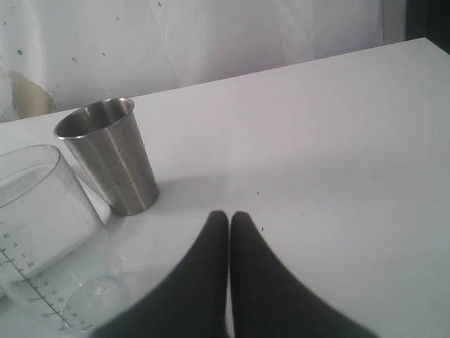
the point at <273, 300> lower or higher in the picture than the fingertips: Lower.
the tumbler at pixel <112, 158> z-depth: 41cm.
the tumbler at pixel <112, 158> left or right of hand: Left.
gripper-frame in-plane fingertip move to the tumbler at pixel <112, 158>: 13cm left and 7cm down.
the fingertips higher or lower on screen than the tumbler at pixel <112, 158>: Lower.
